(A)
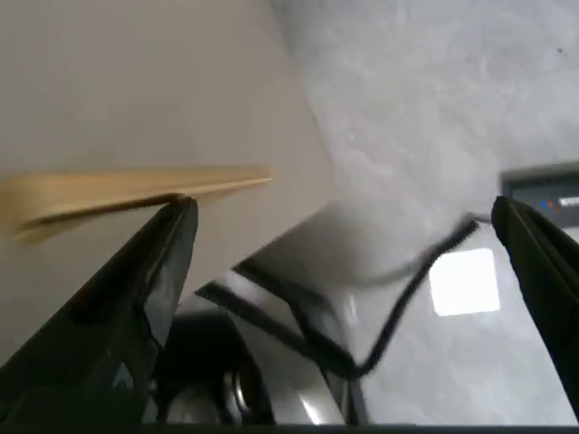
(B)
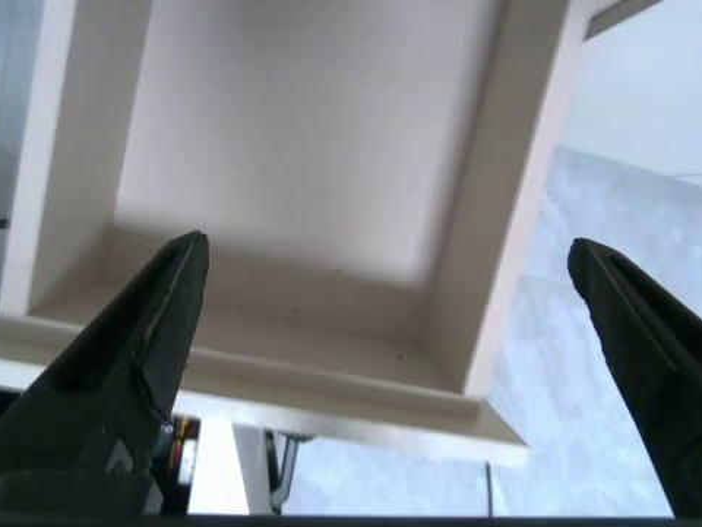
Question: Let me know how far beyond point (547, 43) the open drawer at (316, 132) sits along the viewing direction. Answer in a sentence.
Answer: The gap is 0.111 m.

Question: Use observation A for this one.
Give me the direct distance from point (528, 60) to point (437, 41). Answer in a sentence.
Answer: I'd say 0.166 m.

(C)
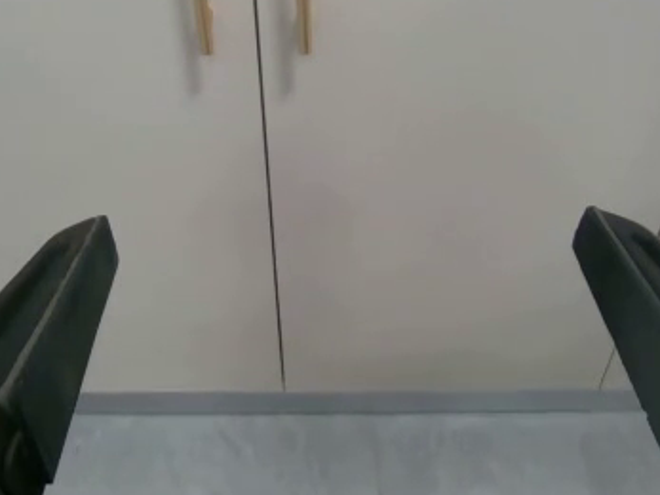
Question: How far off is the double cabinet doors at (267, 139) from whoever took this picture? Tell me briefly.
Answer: Maybe 0.576 m.

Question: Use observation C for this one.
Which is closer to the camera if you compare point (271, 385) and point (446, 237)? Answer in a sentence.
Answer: It looks like point (446, 237) is nearer.

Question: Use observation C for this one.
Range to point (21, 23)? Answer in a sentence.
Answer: That's 0.506 m.

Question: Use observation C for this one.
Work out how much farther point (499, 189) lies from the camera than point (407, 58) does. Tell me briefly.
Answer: Around 0.080 m, I think.

